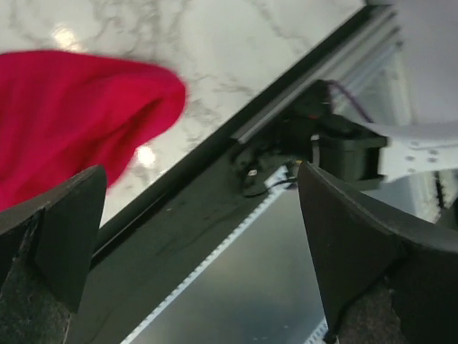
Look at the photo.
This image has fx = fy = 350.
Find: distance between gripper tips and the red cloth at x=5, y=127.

23.2 cm

